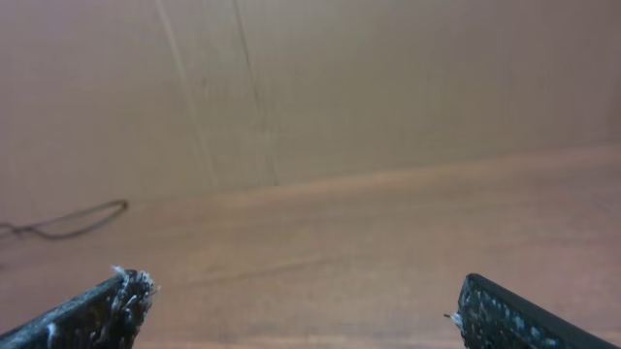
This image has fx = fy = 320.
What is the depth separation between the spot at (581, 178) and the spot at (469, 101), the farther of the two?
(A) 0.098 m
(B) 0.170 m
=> A
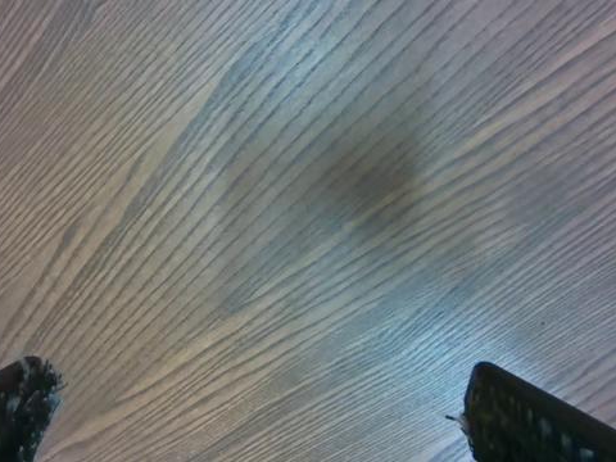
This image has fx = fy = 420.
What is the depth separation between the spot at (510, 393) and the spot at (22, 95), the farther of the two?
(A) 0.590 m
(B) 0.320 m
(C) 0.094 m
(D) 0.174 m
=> D
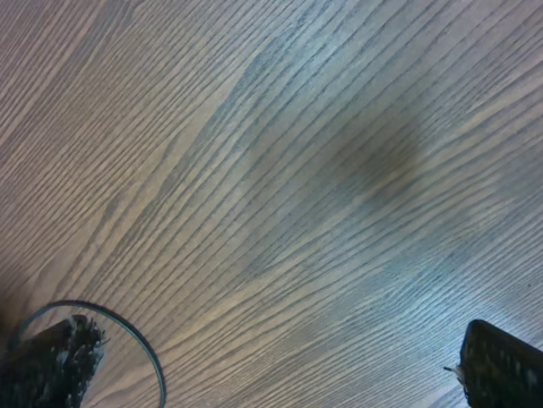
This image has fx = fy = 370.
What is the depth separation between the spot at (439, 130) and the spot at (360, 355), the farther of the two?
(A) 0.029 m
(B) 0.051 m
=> B
